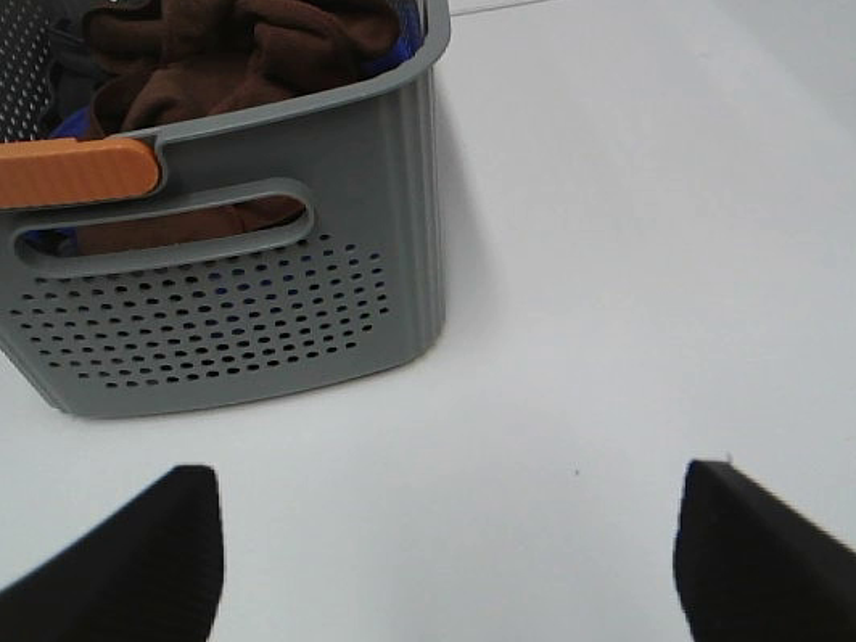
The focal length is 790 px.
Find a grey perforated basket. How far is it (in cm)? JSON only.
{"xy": [226, 312], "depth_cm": 37.1}
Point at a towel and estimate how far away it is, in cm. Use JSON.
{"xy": [243, 49], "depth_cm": 45.6}
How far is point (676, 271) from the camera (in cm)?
48.8
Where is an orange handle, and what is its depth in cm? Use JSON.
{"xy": [41, 172], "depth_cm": 28.5}
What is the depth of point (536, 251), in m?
0.507
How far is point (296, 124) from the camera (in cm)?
29.6
